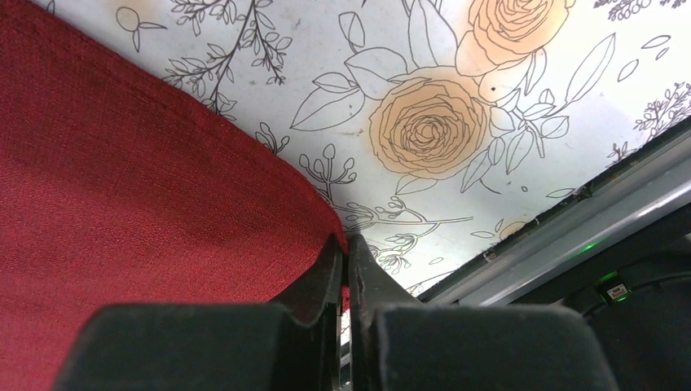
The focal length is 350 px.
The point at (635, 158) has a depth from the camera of 127 mm.
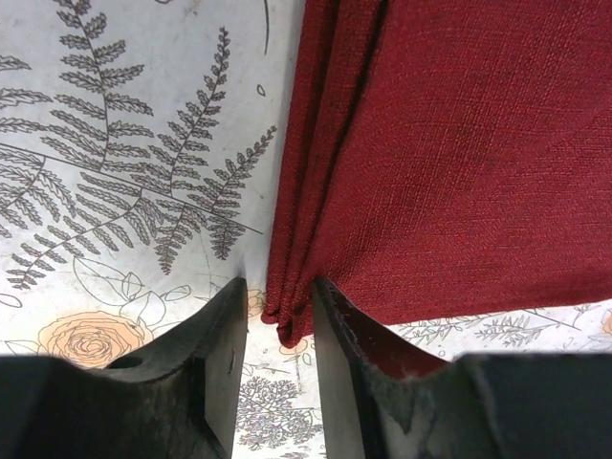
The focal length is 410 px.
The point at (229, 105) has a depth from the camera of 107 mm.
